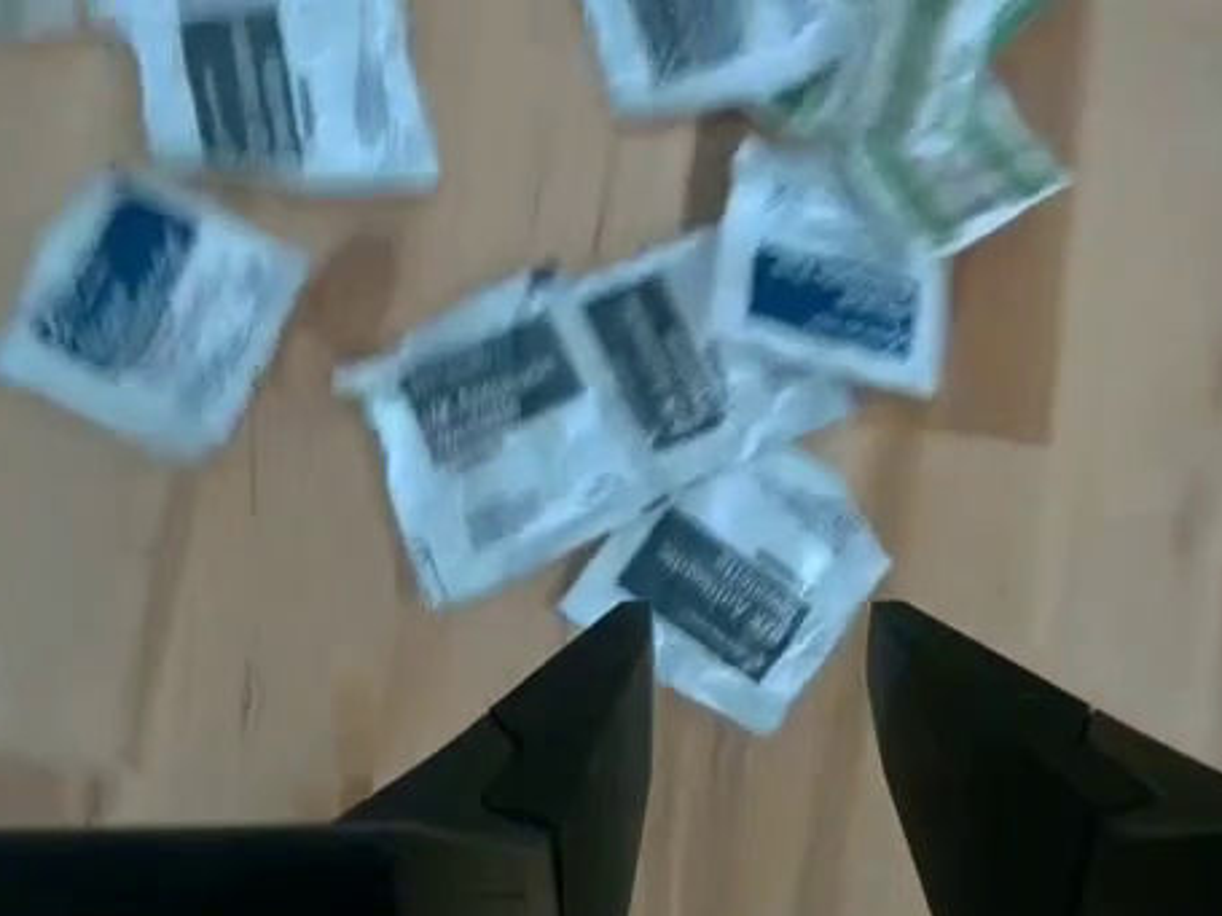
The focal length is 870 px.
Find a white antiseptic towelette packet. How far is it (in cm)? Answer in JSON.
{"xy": [141, 339], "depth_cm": 17.5}
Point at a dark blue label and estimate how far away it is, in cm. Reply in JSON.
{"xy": [831, 296], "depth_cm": 18.6}
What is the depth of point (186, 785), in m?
0.169
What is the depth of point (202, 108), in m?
0.180
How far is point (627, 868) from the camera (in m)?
0.087
